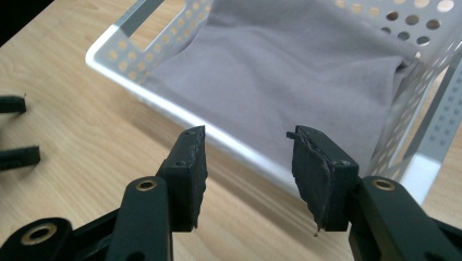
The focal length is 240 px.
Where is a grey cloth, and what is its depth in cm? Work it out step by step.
Position in the image: (284, 65)
Edges: (202, 28), (383, 124)
Apparent size = √((383 − 202)² + (124 − 28)²) = 205 px
Physical size ≈ 20.0 cm
Depth = focal length × physical size / apparent size = 240 × 20.0 / 205 = 23.4 cm
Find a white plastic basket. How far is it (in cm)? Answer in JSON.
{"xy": [424, 21], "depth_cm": 17.6}
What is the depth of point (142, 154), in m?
0.24
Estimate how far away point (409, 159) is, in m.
0.12
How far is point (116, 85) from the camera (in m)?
0.30
